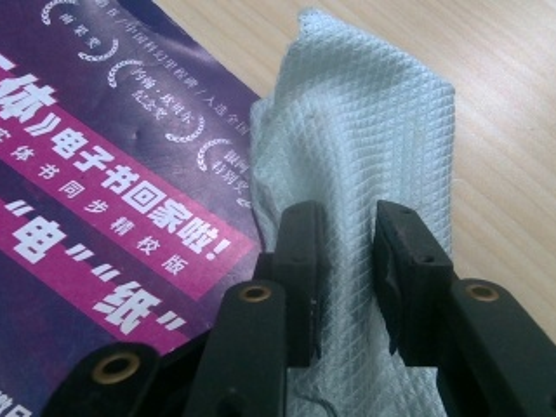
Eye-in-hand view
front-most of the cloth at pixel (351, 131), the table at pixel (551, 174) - The cloth
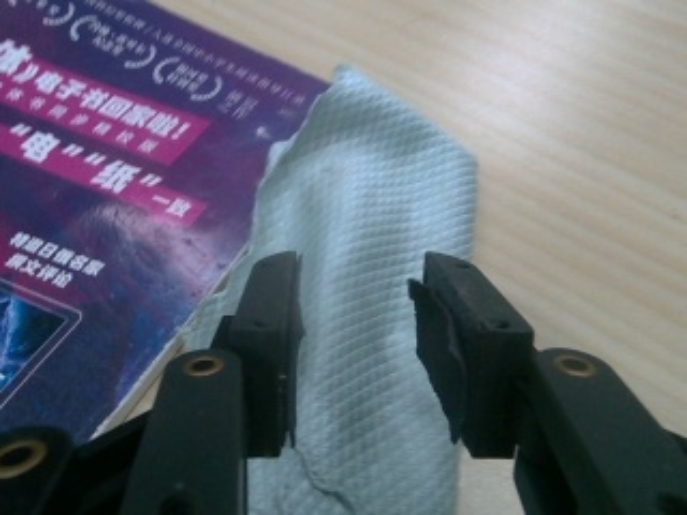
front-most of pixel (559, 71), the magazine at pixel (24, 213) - The magazine at pixel (24, 213)
